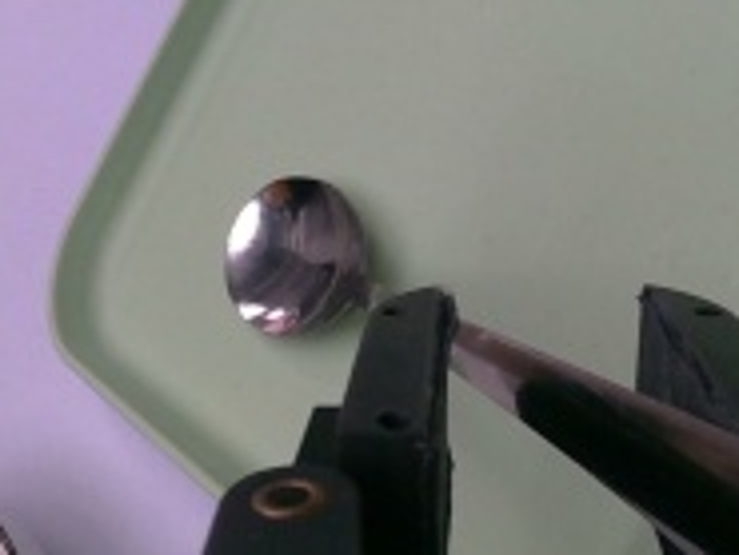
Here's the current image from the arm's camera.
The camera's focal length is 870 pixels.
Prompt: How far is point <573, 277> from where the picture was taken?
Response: 16 cm

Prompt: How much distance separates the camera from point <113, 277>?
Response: 25 cm

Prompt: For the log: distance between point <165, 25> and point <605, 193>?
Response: 17 cm

